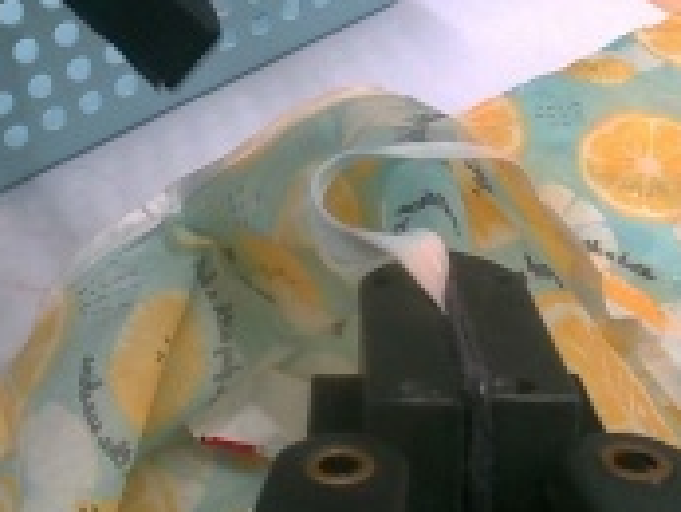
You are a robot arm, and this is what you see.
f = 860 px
**Question:** What depth does the camera see pixel x=143, y=191 at?
**Answer:** 32.1 cm

**Question:** i need the depth for pixel x=171, y=415
**Answer:** 22.5 cm

**Question:** the depth at pixel x=438, y=37?
**Answer:** 36.8 cm

**Question:** Pixel x=419, y=13 is less than 90 cm from camera, true?
**Answer:** Yes

**Question:** So is pixel x=529, y=120 further from the camera than 20 cm, would you say?
**Answer:** Yes

